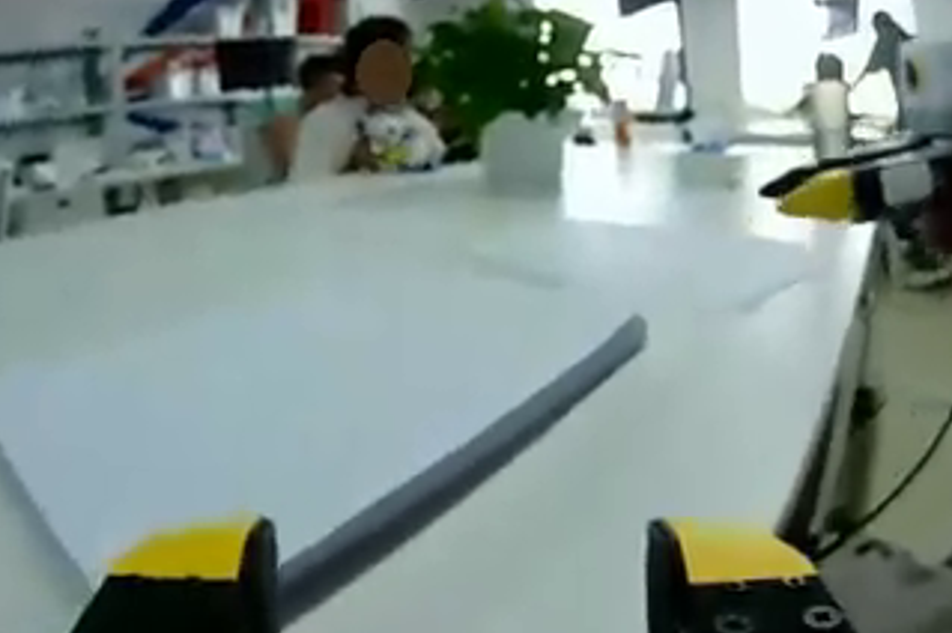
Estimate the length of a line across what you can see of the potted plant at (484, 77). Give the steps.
Real size ≈ 25.9 cm
Edges: (424, 48), (571, 121)
Size in the image = √((571 - 424)² + (121 - 48)²) = 164 px
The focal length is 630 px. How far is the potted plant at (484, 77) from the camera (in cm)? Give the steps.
Distance = focal length · real size / size in the image = 630 · 25.9 / 164 = 99.5 cm
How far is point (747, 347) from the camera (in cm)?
32.3
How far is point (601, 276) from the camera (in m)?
0.495
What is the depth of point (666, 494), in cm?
20.2
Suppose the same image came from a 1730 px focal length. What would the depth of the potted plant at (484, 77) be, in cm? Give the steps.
Distance = focal length · real size / size in the image = 1730 · 25.9 / 164 = 273.2 cm
